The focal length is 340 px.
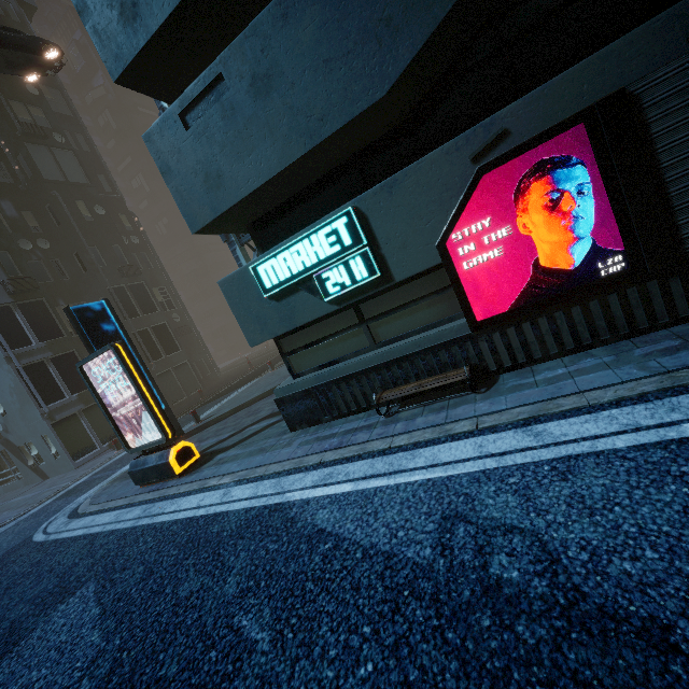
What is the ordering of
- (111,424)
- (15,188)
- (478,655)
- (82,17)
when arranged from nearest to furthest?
(478,655), (82,17), (111,424), (15,188)

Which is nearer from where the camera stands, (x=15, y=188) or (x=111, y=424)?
(x=111, y=424)

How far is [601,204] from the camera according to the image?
175 inches

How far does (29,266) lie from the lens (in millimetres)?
19266

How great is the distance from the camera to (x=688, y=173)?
403cm

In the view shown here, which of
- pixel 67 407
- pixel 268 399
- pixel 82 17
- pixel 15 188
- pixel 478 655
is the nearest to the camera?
pixel 478 655

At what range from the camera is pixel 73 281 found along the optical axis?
68.4 feet

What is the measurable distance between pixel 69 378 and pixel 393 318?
19.2 meters

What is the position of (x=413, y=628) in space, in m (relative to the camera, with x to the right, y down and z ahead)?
(0.48, 1.98, 2.40)

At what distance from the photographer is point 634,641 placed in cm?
183

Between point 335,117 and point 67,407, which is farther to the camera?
point 67,407

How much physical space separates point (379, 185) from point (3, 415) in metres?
22.5

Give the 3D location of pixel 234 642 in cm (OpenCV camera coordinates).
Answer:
(-95, 257, 297)

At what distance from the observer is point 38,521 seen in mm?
10250

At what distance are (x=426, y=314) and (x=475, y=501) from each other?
342cm

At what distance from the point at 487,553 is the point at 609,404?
90.3 inches

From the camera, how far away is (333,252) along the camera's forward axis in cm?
578

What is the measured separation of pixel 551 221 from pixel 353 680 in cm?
534

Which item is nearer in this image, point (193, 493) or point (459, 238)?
point (459, 238)

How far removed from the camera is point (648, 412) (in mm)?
3342

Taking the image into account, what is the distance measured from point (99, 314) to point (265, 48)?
999cm

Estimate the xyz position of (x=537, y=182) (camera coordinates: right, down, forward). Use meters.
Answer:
(2.58, -2.16, 4.60)

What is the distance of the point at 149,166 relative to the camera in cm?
4828
